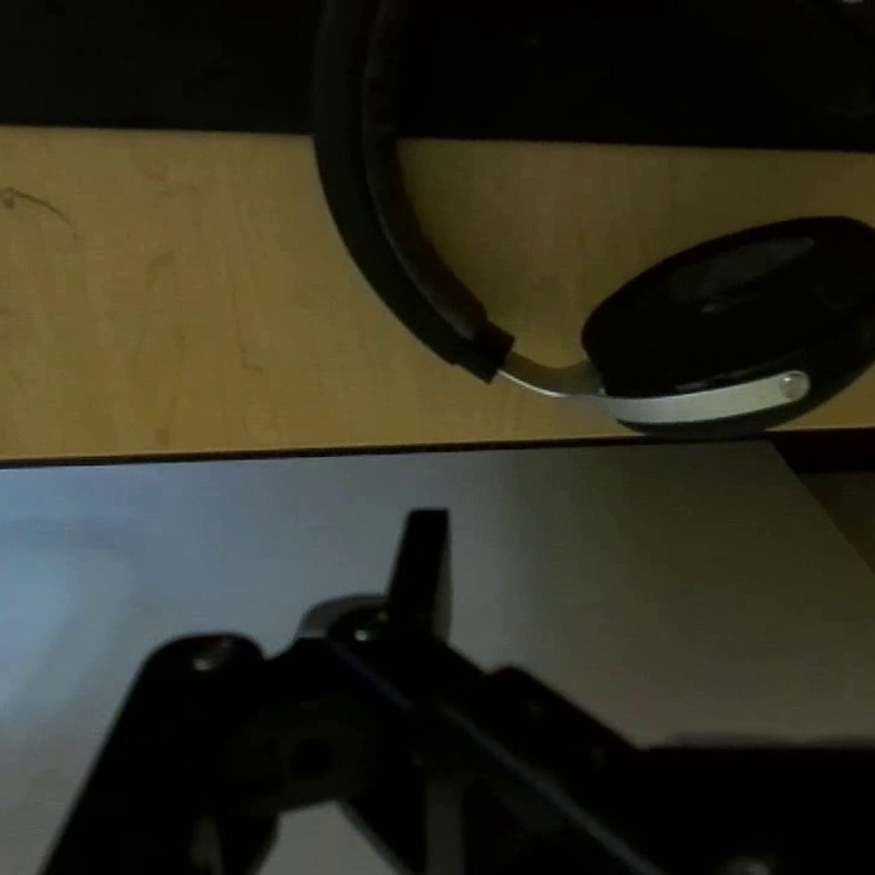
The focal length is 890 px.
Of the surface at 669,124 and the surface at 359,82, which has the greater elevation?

The surface at 359,82.

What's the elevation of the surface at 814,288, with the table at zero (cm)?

8.7 centimetres.

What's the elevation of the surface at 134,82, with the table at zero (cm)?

0.0 centimetres.

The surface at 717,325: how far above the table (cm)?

8.6 centimetres.

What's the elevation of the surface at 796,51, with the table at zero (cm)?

7.3 centimetres.

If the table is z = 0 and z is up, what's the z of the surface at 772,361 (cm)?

10.0 centimetres.

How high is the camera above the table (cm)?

36.6 centimetres.

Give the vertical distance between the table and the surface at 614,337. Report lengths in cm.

6.0 centimetres.

